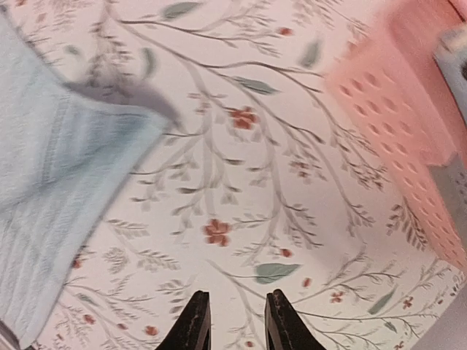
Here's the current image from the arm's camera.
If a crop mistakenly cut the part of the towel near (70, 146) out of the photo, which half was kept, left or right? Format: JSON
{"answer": "right"}
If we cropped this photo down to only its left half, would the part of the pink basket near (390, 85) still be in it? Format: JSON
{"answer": "no"}
